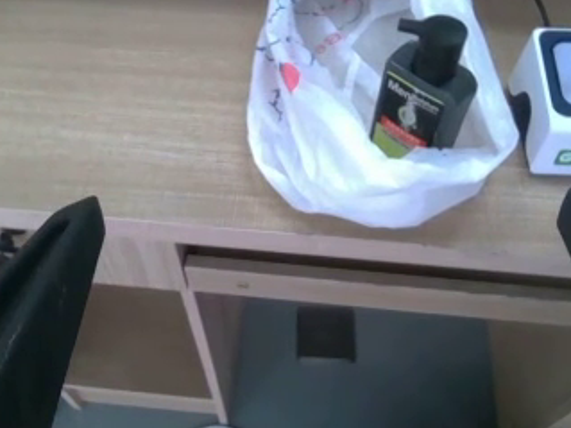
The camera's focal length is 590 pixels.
How far does point (416, 291) lie from the point of view of this shot in cm? Round it. Number only. Answer: 55
is point (230, 314) more distant from the lens than point (521, 86)
Yes or no? Answer: yes
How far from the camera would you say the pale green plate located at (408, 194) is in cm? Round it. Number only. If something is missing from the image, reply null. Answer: null
Point to the bag, then give the depth in cm. If something is missing from the image, reply null. Answer: (317, 67), 46 centimeters
